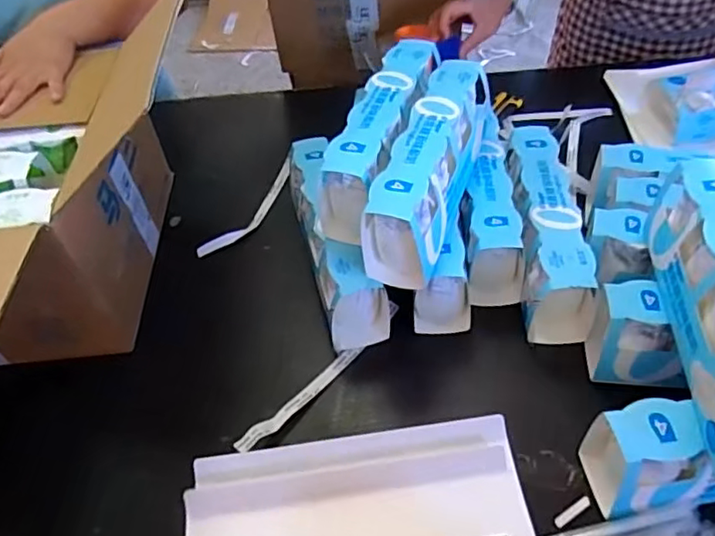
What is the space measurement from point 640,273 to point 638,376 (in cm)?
11.1

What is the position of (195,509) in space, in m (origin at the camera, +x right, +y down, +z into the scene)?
(-0.132, 0.197, 0.484)

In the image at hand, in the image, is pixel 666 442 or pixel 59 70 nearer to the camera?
pixel 666 442

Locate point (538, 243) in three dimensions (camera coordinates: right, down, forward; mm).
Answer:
(192, -26, 627)

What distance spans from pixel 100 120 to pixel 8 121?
0.406ft

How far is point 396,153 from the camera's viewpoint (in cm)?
58.9

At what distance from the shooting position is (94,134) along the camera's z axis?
0.599m

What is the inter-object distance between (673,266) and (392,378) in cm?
29.8

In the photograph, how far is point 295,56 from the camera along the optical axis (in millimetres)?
1040

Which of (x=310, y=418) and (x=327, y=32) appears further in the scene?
(x=327, y=32)

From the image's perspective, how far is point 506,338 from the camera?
2.158 ft

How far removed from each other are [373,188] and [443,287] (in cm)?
14.0

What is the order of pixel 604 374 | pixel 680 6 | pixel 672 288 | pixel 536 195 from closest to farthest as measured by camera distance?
pixel 672 288, pixel 604 374, pixel 536 195, pixel 680 6

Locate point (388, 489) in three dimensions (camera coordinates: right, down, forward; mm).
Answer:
(26, 185, 494)

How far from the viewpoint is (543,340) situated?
64.8cm

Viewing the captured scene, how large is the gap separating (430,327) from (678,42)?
72.0 cm

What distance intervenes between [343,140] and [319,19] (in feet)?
1.595

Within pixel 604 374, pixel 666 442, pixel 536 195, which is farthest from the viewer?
pixel 536 195

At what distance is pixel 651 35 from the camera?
3.285 feet

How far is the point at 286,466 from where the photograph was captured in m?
0.506

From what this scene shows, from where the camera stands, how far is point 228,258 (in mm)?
776

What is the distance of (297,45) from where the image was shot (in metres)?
1.024

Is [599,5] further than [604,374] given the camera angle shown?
Yes
